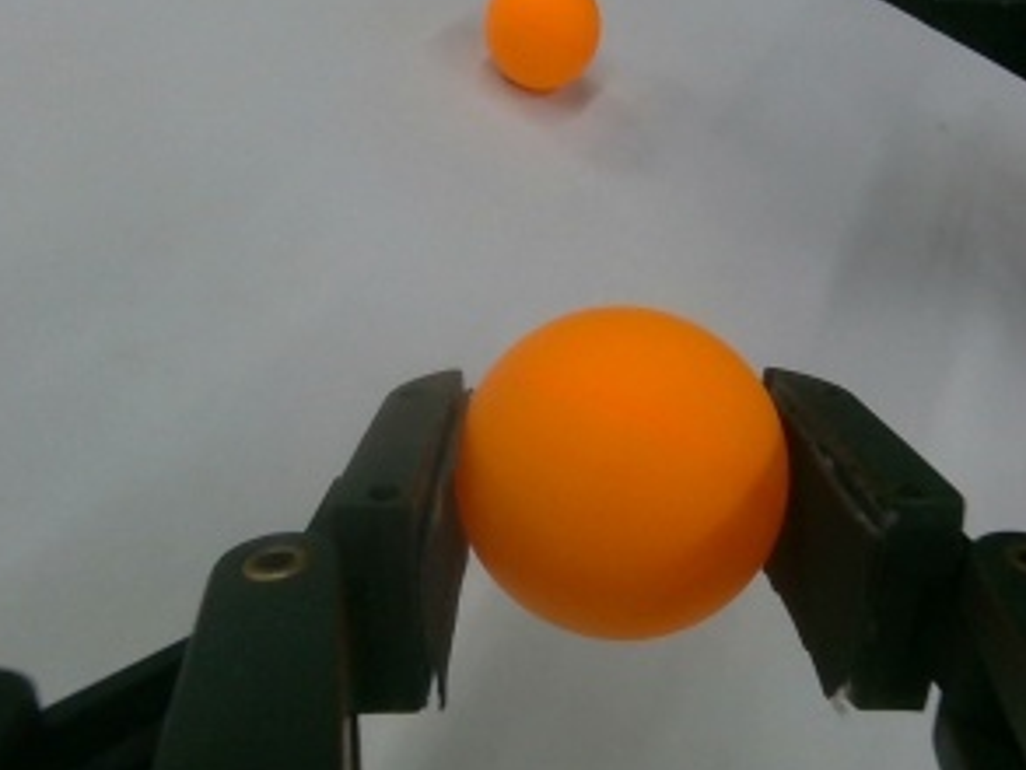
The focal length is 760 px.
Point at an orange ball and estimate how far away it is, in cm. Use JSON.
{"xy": [625, 442], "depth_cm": 7.2}
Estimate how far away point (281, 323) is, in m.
0.195
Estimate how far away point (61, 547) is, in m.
0.153
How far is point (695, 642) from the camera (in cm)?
17.7
